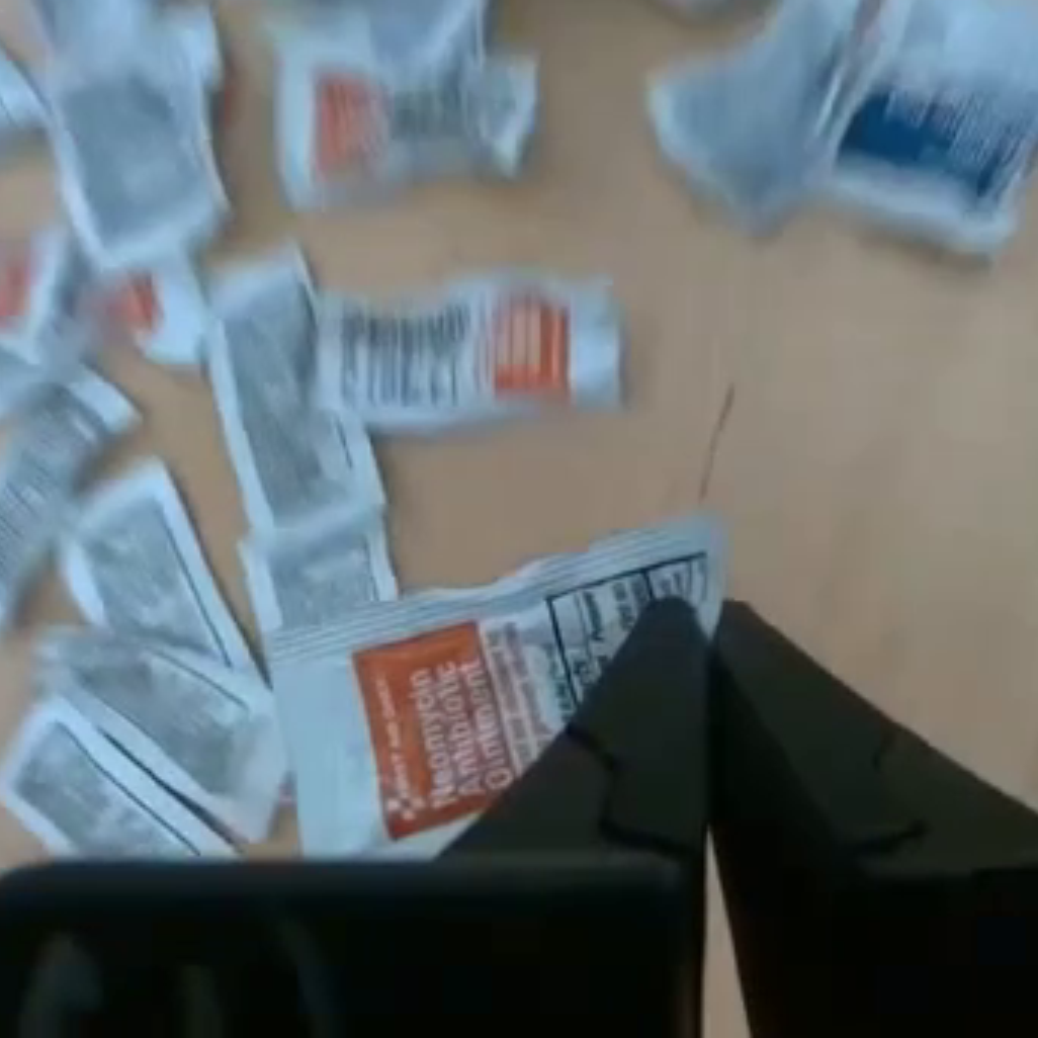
1. Turning the photo upside down by flipping it top to bottom, on which side would the white sachet at (180, 708) appear, right or left?
left
2. Tallying items from right to left across the image, does the thin packet at (499, 350) get tallied before the white sachet at (180, 708)?
yes
